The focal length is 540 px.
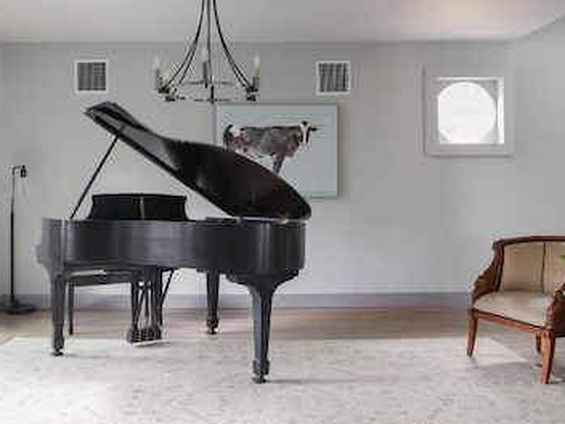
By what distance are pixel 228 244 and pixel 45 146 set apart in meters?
3.02

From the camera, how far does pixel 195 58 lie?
16.7ft

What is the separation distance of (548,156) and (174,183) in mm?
3677

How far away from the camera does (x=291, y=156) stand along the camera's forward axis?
5251 millimetres

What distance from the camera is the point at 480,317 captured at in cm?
373

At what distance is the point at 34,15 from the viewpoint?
4.21 meters

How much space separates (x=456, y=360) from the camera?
12.2 ft

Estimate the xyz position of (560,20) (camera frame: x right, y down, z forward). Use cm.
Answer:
(256, -179, 528)

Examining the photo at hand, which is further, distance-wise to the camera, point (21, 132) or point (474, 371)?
point (21, 132)

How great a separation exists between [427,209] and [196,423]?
11.8 ft

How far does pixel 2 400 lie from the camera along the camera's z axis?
8.91 ft

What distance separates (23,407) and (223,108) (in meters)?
3.29

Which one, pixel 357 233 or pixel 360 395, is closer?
pixel 360 395

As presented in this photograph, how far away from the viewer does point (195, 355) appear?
3.63m

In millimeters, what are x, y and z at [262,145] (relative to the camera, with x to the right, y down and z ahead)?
(-207, -647, 5201)

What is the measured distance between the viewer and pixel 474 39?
5.42 metres

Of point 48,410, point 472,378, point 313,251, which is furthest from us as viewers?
point 313,251

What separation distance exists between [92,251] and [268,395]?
1358 millimetres

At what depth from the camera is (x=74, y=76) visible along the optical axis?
5039 mm

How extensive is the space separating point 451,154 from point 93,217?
351cm

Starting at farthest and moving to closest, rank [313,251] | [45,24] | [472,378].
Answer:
[313,251] → [45,24] → [472,378]

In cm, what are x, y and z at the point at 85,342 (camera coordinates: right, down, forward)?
(-146, 97, 386)
